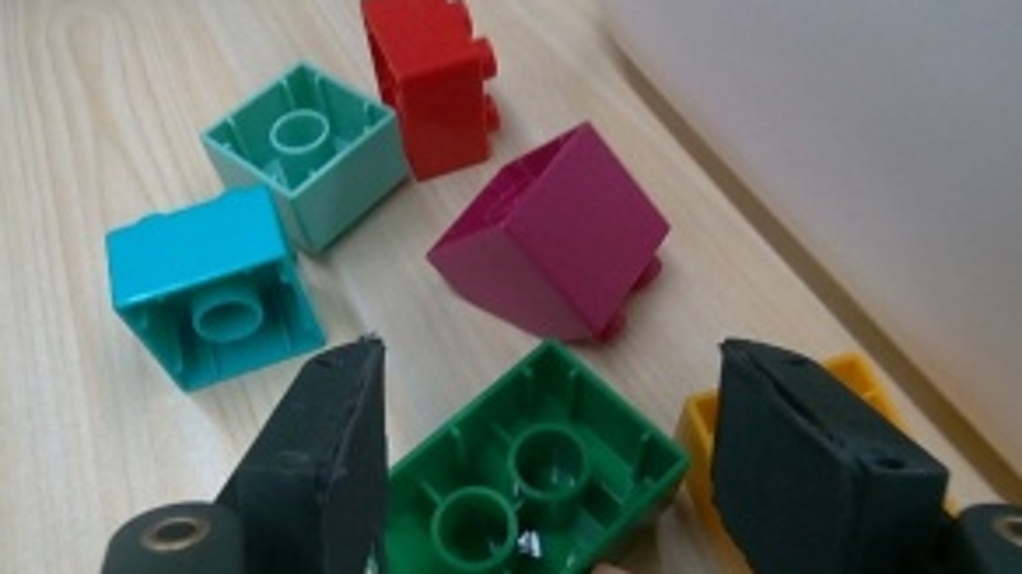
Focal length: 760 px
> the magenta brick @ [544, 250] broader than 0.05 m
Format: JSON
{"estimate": false}
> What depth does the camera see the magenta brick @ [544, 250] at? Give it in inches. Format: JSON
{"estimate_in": 5.5}
